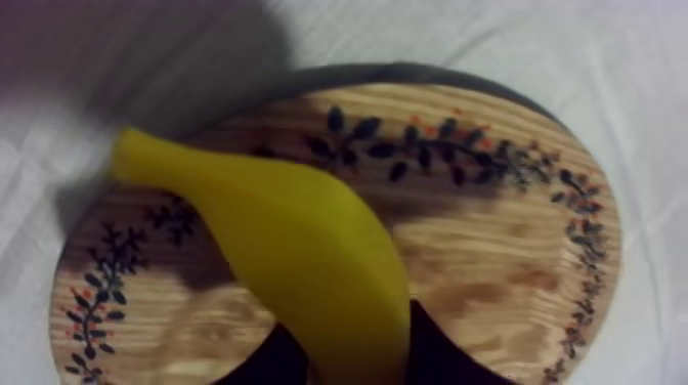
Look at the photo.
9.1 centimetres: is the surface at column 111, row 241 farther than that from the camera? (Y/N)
Y
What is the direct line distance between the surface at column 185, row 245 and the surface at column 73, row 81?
6.6 centimetres
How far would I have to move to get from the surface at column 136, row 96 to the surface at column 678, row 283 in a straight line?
39.2 centimetres
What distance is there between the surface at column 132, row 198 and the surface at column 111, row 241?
2.0 centimetres
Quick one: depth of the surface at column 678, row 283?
24.4 centimetres
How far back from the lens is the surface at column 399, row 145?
12.0 centimetres
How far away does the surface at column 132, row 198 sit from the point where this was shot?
11.2 centimetres
